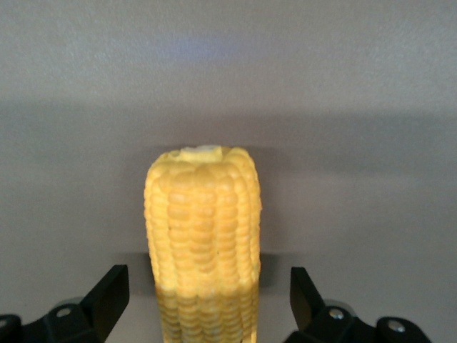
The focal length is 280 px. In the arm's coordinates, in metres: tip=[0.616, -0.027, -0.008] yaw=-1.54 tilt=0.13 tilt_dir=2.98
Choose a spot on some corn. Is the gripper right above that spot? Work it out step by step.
Corn: at (203, 206)
Where the gripper would land: (212, 273)
Offset right in the picture ≈ 0.003 m
Offset up in the picture ≈ 0.062 m
Picture right, in the arm's axes = (cos(yaw), sin(yaw)) = (cos(-1.54), sin(-1.54)) = (0.031, -1.000)
Picture up, in the arm's axes = (-sin(yaw), cos(yaw)) = (1.000, 0.031)
Move = offset right × picture right + offset up × picture up = 0.003 × (0.031, -1.000) + 0.062 × (1.000, 0.031) = (0.062, -0.001) m
Goal = tip + move = (0.616, -0.027) + (0.062, -0.001) = (0.678, -0.028) m
Distance to move = √(0.062² + (-0.001)²) = 0.062 m
Lined up (within 0.02 m)? 0.062 ≥ 0.02, so no
